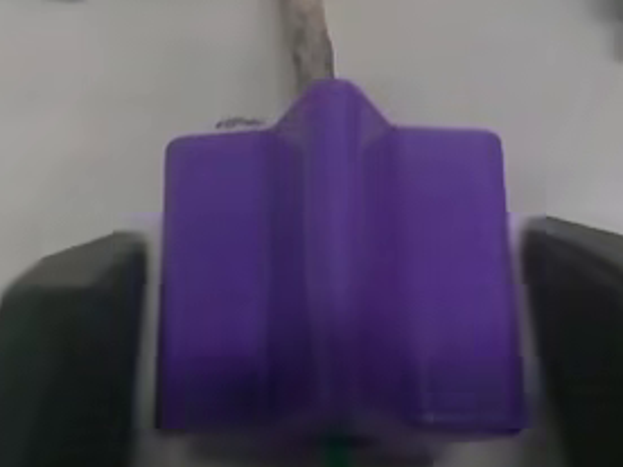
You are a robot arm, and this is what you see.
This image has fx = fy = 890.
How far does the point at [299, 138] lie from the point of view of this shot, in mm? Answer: 82mm
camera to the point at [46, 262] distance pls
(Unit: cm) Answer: 9.1cm
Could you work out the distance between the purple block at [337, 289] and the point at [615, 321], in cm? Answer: 2.3cm
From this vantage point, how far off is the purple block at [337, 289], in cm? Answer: 7.5cm
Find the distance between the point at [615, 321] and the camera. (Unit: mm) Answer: 75mm
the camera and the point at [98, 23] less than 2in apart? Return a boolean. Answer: False
